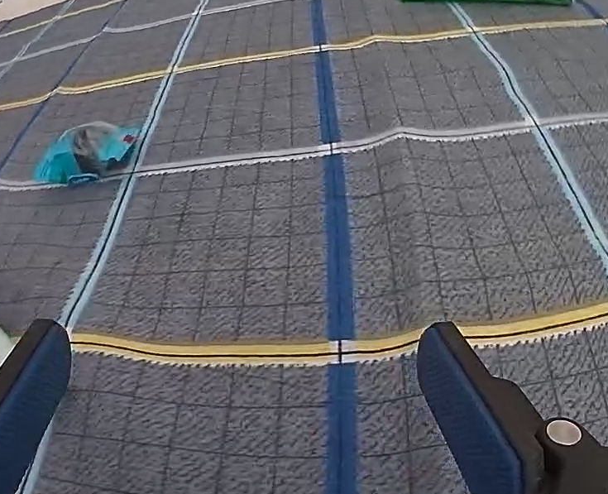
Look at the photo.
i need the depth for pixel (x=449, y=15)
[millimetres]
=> Somewhere near 319 millimetres.
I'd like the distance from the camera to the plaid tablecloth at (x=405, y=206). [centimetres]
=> 20.3 centimetres, roughly.
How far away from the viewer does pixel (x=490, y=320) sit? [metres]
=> It's about 0.162 metres away.
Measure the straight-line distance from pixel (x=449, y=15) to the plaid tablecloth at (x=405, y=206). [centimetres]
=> The distance is about 19.4 centimetres.
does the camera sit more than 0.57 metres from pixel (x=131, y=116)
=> No
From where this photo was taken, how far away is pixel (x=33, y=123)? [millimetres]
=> Around 319 millimetres.
